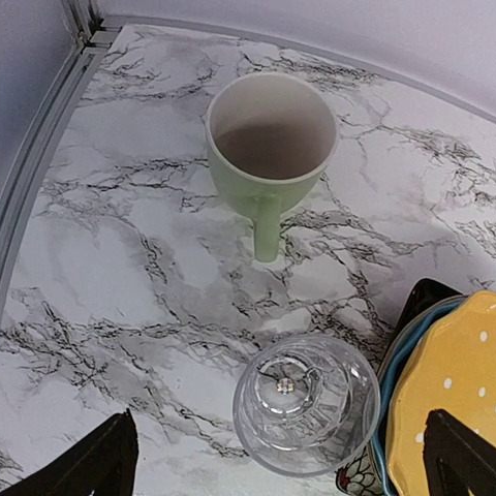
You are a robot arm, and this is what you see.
Input: Which sideways direction is toward the orange dotted plate at (482, 366) for the gripper, left or right?
Output: right
Input: Relative to the green mug at (271, 124), which way is the orange dotted plate at (482, 366) in the photo: right or left?
Output: right
Input: For the green mug at (271, 124) to reach the orange dotted plate at (482, 366), which vertical direction in the image does it need to move?
Output: down
